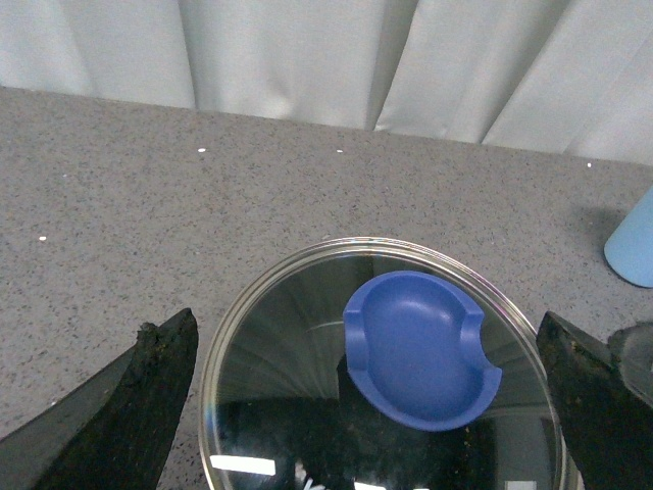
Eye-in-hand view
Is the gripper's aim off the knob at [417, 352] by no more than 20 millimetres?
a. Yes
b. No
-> b.
